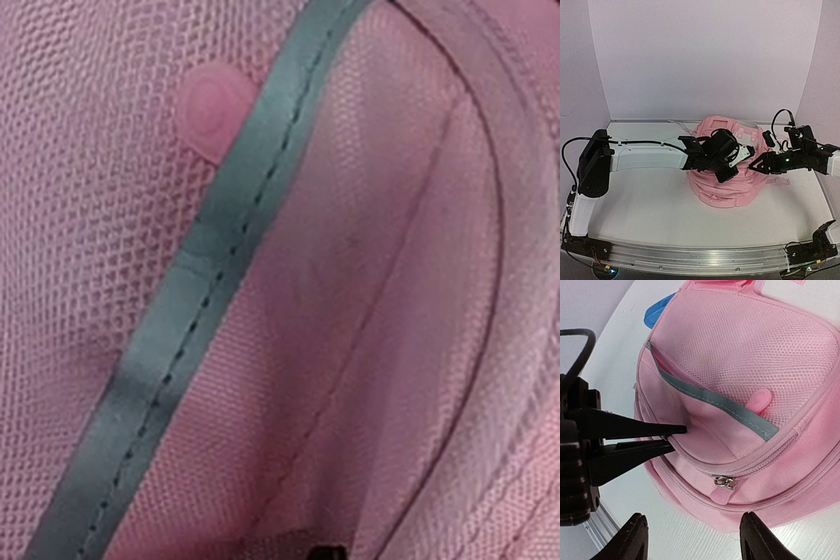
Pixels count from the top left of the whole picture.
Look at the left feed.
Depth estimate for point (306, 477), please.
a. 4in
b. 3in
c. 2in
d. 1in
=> a.
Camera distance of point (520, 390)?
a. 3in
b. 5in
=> a.
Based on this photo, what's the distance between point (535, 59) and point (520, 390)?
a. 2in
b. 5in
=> a.
